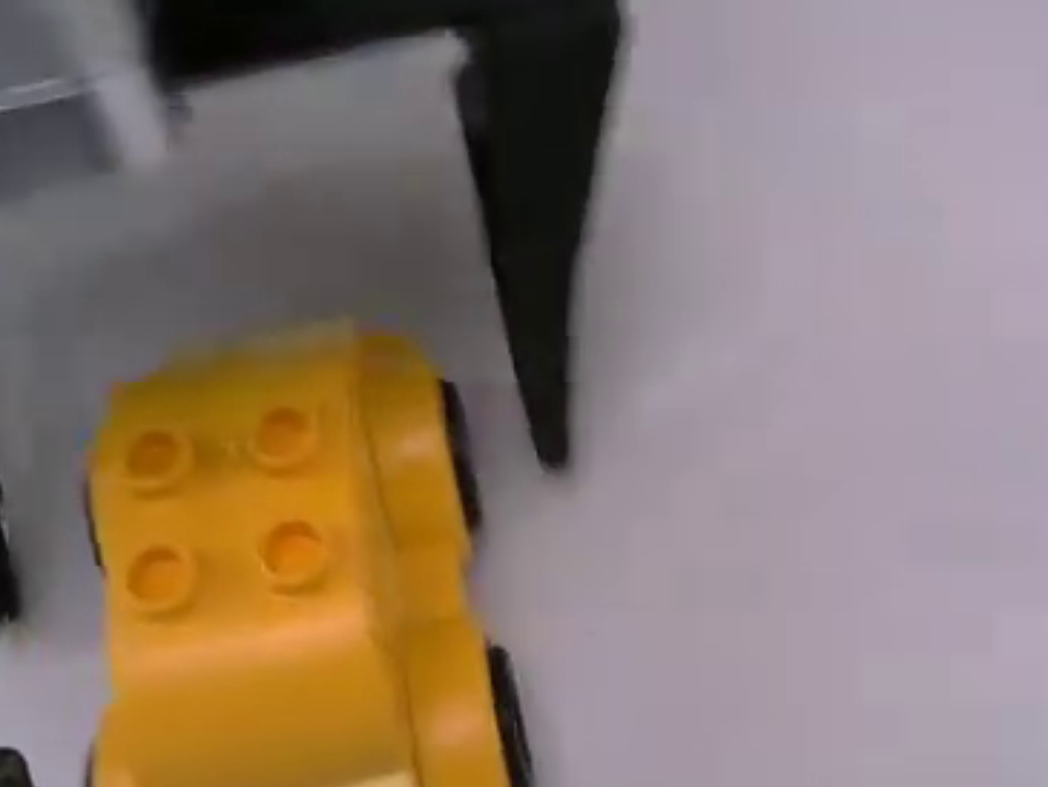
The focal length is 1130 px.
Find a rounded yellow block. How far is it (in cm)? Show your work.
Location: (305, 776)
Edges: (112, 683), (465, 605)
Size in the image = √((465 − 112)² + (683 − 605)²) = 362 px
True size ≈ 5.0 cm
Depth = focal length × true size / size in the image = 1130 × 5.0 / 362 = 15.6 cm
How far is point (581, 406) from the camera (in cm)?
21.3
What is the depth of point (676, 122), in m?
0.247
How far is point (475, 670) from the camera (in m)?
0.159
